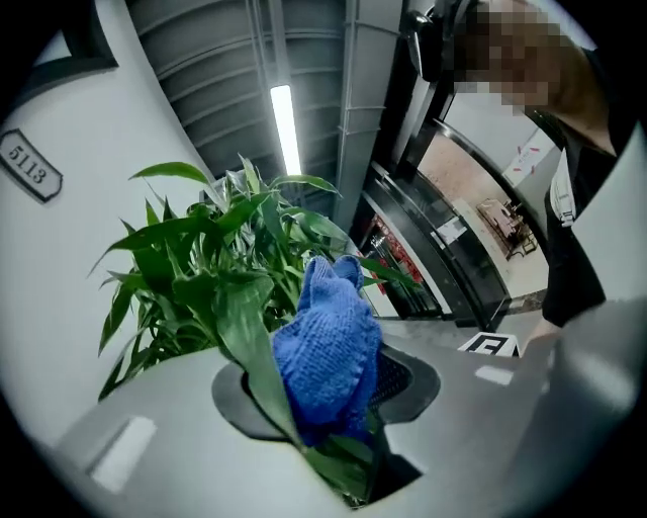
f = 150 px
Query: From the camera's point of view, is the blue cloth at (326, 349) or the spot at pixel (289, 197) farther away?
A) the blue cloth at (326, 349) B) the spot at pixel (289, 197)
Result: B)
Query: between the spot at pixel (189, 231) and the spot at pixel (457, 218) which is further from camera
A) the spot at pixel (457, 218) B) the spot at pixel (189, 231)
Result: A)
Query: How far into the scene is the spot at pixel (331, 202), counting from the camera?
A) 3.25 m B) 6.40 m
Result: A)
Query: Which is closer to where the photo was taken from, the spot at pixel (371, 116) or the spot at pixel (394, 248)?
A) the spot at pixel (371, 116) B) the spot at pixel (394, 248)
Result: A)
Query: the camera and the spot at pixel (219, 187) less than 3 m apart?
A) No B) Yes
Result: B)
Query: Say how far the spot at pixel (189, 231) is from the blue cloth at (326, 349).
A) 0.11 m B) 0.22 m
Result: B)
Query: Give the 3D distance separating the spot at pixel (289, 197) and the spot at pixel (219, 187).
A) 1.29 m B) 0.68 m
Result: A)
Query: Find the distance between the spot at pixel (457, 218) and the spot at pixel (331, 202).
A) 1.67 m B) 1.16 m C) 2.40 m
Result: C)
